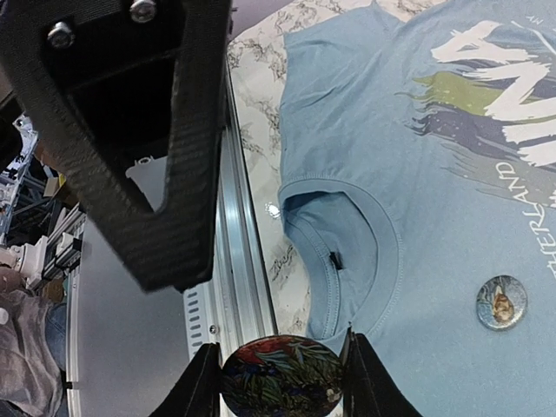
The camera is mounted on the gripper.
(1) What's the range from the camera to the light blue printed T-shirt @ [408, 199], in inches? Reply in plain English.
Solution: Around 9.8 in.
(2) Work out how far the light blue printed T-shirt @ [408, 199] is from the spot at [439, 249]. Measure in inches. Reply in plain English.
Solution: Roughly 2.1 in in a straight line.
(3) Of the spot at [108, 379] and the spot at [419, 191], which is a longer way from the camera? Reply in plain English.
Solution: The spot at [108, 379], I'd say.
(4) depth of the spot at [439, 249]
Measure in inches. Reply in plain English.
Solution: Around 8.7 in.
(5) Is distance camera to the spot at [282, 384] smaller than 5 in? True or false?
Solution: True
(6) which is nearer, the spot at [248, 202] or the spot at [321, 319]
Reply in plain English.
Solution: the spot at [321, 319]
